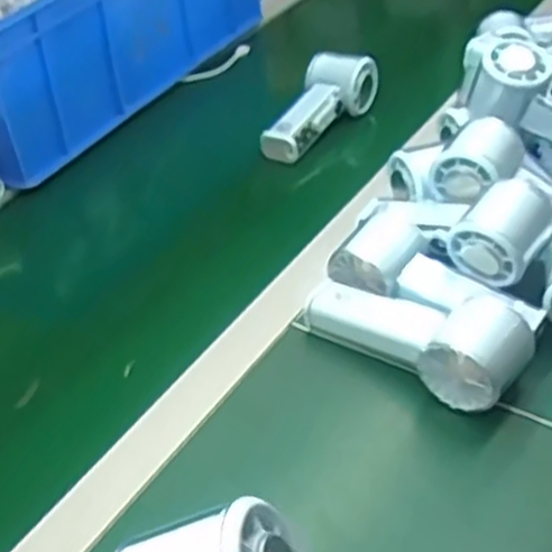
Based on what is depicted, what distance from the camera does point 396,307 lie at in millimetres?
590

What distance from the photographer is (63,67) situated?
2.715 feet

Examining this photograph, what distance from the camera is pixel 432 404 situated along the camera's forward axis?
57.2 cm

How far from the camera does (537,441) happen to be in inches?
21.46

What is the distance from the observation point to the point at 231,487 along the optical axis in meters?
0.556

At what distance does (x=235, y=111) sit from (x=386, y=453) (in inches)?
24.47

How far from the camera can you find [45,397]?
33.01 inches

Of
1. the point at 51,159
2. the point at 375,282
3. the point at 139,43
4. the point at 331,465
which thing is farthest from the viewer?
the point at 139,43

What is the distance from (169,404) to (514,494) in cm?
24.3

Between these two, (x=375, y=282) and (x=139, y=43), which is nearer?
(x=375, y=282)

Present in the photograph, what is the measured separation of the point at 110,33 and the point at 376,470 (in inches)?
22.52

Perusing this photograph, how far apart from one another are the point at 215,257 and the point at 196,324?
3.60 inches

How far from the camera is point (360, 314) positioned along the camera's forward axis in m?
0.596

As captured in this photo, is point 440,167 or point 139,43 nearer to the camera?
point 440,167

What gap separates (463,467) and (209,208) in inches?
23.40

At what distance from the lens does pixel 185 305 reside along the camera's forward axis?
1028mm

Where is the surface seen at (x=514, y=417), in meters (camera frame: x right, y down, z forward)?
(0.157, 0.094, 0.558)

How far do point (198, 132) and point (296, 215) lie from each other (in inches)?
6.56

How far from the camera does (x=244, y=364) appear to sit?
645 mm

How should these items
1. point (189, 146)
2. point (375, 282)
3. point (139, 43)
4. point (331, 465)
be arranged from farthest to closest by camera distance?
point (189, 146) → point (139, 43) → point (375, 282) → point (331, 465)

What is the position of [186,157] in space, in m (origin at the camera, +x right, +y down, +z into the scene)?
(-0.110, -0.146, 1.028)

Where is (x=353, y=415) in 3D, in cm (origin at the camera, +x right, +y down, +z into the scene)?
(5.3, 9.5, 57.1)

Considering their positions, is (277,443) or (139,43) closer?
(277,443)
